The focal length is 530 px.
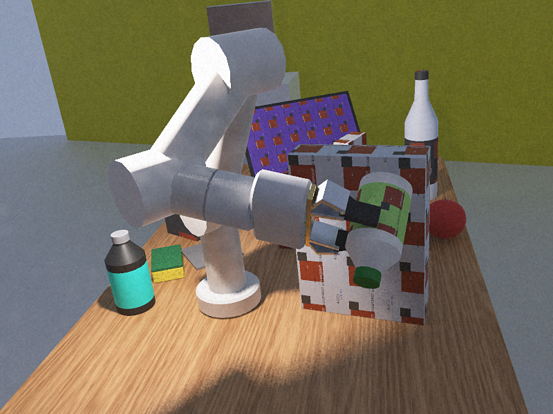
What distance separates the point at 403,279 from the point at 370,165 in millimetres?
188

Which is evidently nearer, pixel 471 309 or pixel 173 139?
pixel 173 139

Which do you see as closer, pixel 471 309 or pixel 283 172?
pixel 471 309

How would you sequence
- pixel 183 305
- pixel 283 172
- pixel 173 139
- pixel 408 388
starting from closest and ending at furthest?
pixel 173 139
pixel 408 388
pixel 183 305
pixel 283 172

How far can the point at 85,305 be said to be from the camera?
2.714 m

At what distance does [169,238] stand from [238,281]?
366 mm

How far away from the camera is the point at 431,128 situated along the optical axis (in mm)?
1204

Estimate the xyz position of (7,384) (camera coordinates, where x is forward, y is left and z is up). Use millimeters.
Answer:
(2196, 1116, -738)

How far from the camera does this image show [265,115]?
1516mm

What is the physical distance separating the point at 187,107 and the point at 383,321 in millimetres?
458

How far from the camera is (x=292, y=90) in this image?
2.684 m

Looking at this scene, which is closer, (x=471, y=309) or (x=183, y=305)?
(x=471, y=309)

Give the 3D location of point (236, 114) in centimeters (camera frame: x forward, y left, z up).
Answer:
(69.6, 5.2, 12.2)

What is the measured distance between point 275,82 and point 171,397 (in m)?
0.457

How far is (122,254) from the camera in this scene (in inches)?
35.53

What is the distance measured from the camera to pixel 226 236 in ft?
2.845

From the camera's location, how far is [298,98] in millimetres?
2852

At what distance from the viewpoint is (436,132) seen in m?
1.217

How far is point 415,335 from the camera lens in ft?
2.651

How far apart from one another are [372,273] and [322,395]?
228 millimetres

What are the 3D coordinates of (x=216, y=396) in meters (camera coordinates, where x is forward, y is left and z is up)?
(0.730, 0.083, -0.261)

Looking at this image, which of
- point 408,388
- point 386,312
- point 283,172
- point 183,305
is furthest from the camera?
point 283,172

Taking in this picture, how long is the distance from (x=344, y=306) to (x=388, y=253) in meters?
0.307
